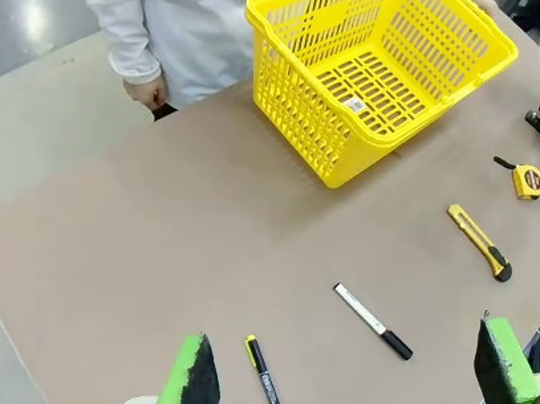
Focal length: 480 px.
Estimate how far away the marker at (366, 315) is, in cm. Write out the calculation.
Real span ≈ 13.7 cm
Opposite edges: (335, 286), (410, 357)
Span in pixels = √((410 − 335)² + (357 − 286)²) = 103 px
Depth = focal length × real span / span in pixels = 480 × 13.7 / 103 = 63.8 cm
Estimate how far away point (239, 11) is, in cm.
70.6
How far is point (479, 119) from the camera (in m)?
0.846
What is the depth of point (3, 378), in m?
1.166
